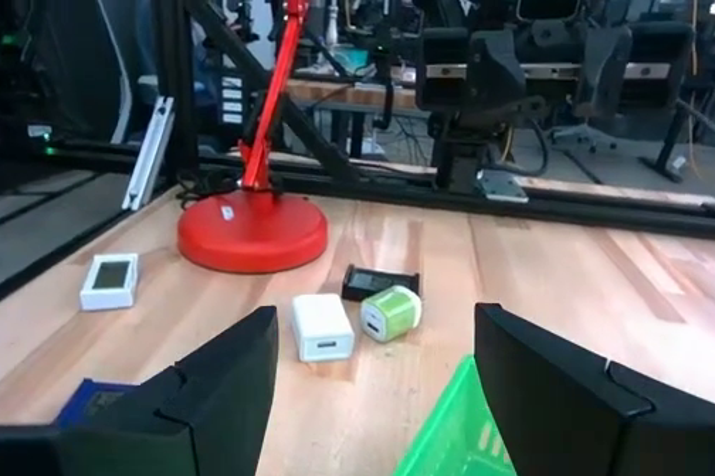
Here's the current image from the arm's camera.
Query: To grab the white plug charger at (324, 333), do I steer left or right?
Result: Left, as far as I can tell.
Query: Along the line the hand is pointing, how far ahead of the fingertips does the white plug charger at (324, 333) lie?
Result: About 16.9 centimetres.
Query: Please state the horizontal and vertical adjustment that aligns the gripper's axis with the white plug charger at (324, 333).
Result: You'd move 2.3 centimetres to the left and 10.2 centimetres down.
